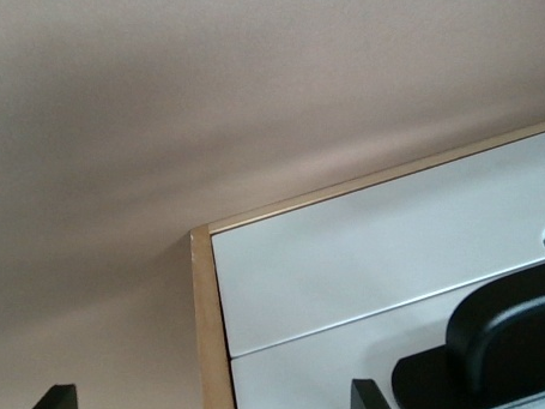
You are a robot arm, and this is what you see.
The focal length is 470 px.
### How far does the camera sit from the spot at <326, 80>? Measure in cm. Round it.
Somewhere near 26 centimetres.

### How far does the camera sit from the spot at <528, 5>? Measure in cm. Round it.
Somewhere near 27 centimetres.

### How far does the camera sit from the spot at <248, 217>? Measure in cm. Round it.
Somewhere near 29 centimetres.

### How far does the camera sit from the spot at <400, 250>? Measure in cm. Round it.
Somewhere near 24 centimetres.

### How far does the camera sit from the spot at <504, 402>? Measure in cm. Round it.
Somewhere near 16 centimetres.

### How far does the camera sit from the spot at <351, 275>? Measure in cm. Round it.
Somewhere near 23 centimetres.

